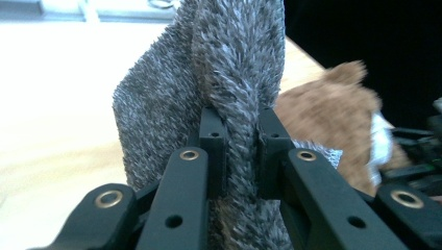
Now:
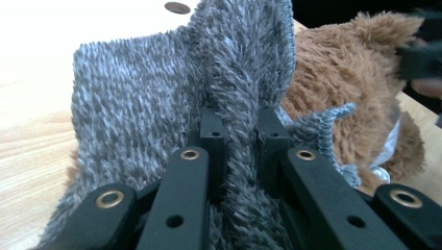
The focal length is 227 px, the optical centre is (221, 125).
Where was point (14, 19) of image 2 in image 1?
[98, 48]
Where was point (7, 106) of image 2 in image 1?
[102, 125]
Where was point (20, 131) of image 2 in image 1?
[113, 147]
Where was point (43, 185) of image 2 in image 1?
hidden
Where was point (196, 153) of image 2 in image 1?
on the gripper
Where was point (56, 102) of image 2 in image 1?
hidden
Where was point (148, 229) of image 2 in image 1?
on the gripper
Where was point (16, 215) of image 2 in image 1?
hidden
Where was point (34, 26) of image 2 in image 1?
[113, 55]
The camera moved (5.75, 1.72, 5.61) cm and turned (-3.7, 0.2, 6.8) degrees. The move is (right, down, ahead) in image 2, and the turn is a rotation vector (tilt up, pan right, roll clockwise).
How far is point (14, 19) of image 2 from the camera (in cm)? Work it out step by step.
Match in image 1: (98, 48)
Lens distortion: small
Without the rotation = (98, 48) rotated by (3.7, -0.2, -6.8) degrees = (85, 47)
Disparity in x = 85 - 14 = 71 px
Pixels from centre = 85 - 221 = -136 px
Depth = (focal length * move right - pixels from centre * move ahead) / disparity = (227 * 5.75 - (-136) * 5.61) / 71 = (1305.25 - (-762.96)) / 71 = 2068.21 / 71 = 29.1 cm
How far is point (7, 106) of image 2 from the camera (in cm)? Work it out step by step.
Match in image 1: (102, 125)
Lens distortion: small
Without the rotation = (102, 125) rotated by (3.7, -0.2, -6.8) degrees = (101, 125)
Disparity in x = 101 - 7 = 94 px
Pixels from centre = 101 - 221 = -120 px
Depth = (focal length * move right - pixels from centre * move ahead) / disparity = (227 * 5.75 - (-120) * 5.61) / 94 = (1305.25 - (-673.2)) / 94 = 1978.45 / 94 = 21.0 cm
